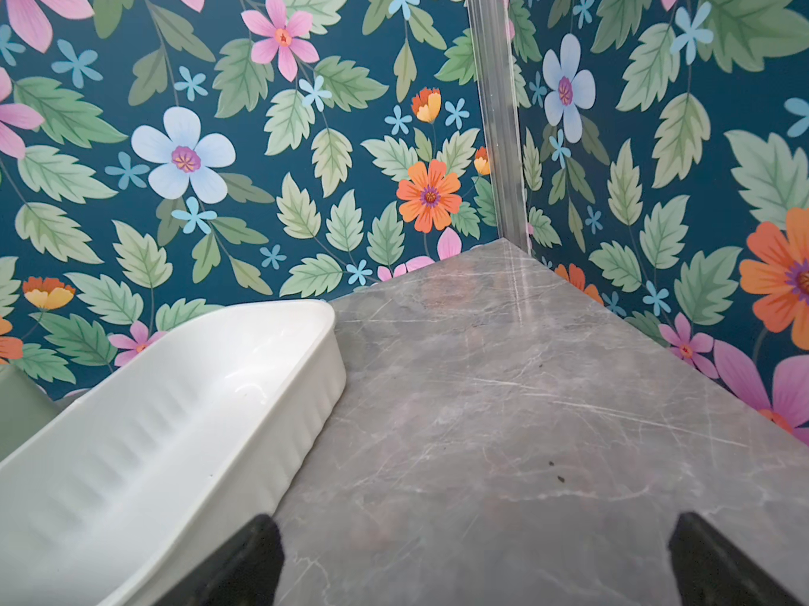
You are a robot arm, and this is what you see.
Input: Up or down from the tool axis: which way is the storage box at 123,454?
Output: down
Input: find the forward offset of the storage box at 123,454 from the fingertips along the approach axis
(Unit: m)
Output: 0.156
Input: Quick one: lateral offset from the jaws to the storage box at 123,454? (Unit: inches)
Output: 10.0 to the left
